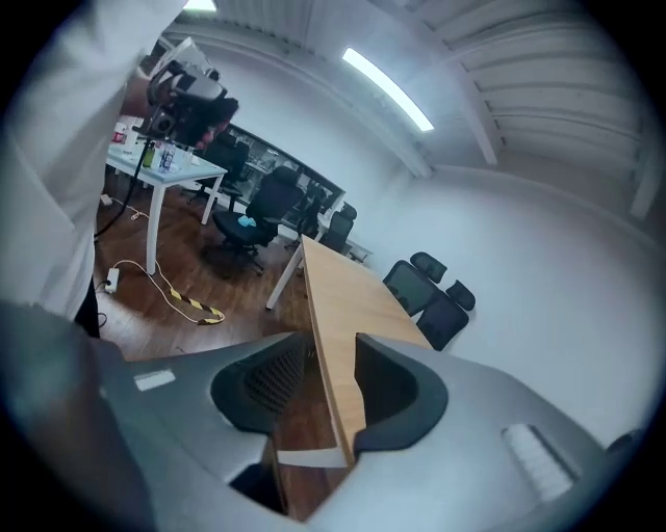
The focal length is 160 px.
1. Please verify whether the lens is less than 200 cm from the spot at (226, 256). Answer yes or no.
yes
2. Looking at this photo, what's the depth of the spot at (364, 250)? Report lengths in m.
1.985 m from the camera.
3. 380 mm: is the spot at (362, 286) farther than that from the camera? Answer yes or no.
yes
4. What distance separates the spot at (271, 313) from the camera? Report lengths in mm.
I'd estimate 1062 mm.
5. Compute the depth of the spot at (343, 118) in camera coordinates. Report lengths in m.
Roughly 1.751 m.
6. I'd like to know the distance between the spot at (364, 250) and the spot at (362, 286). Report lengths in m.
Straight line: 1.188 m.
